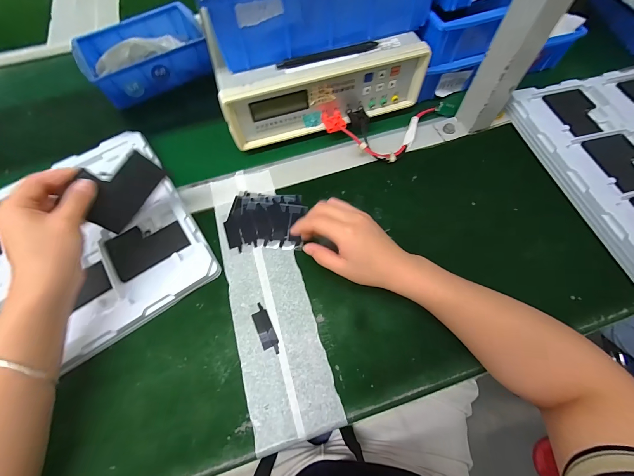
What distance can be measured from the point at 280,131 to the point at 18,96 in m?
0.492

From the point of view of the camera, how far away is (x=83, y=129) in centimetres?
48.7

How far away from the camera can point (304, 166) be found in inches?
16.99

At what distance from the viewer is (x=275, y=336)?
0.323 metres

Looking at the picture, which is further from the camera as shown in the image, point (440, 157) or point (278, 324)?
point (440, 157)

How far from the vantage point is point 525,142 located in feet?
1.407

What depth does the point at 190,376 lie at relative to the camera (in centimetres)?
30.7

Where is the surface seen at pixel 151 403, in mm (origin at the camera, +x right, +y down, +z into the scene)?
(-174, 174, 299)

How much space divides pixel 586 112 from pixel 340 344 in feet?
1.660

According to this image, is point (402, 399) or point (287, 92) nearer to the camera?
point (402, 399)

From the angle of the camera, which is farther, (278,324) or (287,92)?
(287,92)

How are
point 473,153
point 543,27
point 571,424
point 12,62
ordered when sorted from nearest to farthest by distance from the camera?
1. point 571,424
2. point 543,27
3. point 473,153
4. point 12,62

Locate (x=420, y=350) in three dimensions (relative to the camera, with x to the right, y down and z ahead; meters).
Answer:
(0.113, 0.122, 0.308)

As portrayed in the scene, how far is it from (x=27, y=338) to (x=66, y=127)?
0.408 meters

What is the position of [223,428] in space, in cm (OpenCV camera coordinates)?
(-9.4, 19.1, 28.5)

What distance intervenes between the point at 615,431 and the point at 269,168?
0.448 m

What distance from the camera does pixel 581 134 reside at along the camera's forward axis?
405mm

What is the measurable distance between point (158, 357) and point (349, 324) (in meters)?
0.215

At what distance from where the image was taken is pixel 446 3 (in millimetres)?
360

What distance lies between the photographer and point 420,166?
16.41 inches

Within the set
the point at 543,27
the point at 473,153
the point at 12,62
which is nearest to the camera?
the point at 543,27

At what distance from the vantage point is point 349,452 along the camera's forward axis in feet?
1.427

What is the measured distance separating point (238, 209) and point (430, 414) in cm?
43.9
